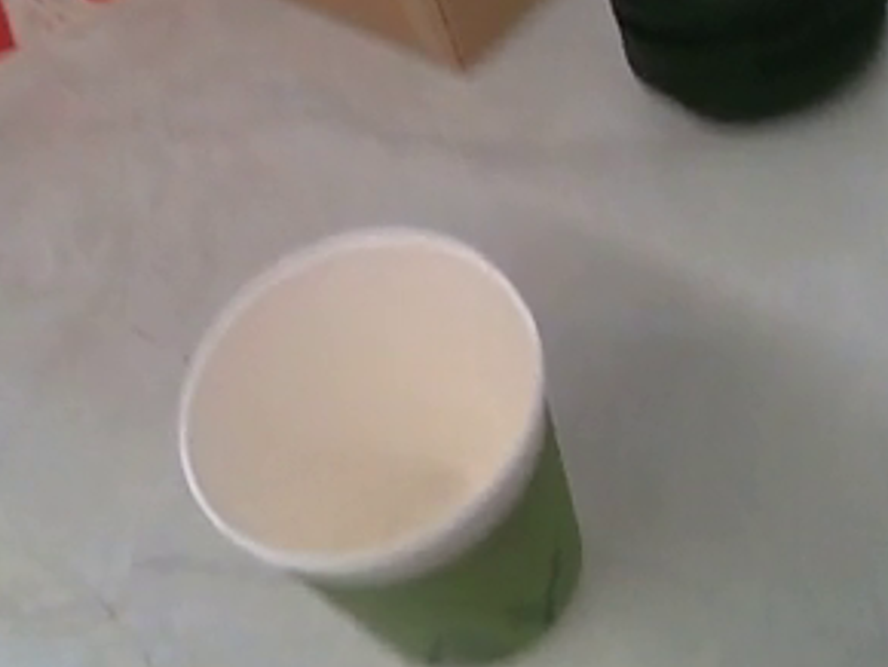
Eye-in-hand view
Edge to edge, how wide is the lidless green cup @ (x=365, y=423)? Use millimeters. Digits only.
82
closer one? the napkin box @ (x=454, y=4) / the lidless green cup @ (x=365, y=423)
lidless green cup
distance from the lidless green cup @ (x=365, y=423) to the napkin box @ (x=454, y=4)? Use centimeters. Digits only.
20.5
